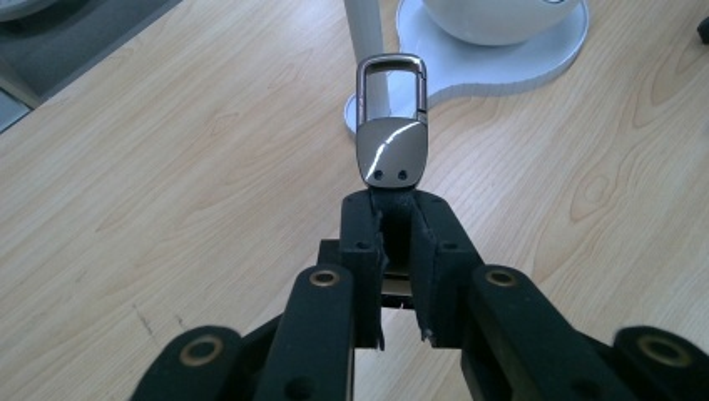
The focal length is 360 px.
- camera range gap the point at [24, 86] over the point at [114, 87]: 88.3 centimeters
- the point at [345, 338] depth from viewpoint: 5.8 centimeters
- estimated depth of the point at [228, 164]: 31.4 centimeters
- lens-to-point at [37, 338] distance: 27.1 centimeters
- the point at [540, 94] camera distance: 30.2 centimeters
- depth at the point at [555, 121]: 28.9 centimeters
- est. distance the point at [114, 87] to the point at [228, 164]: 17.5 centimeters
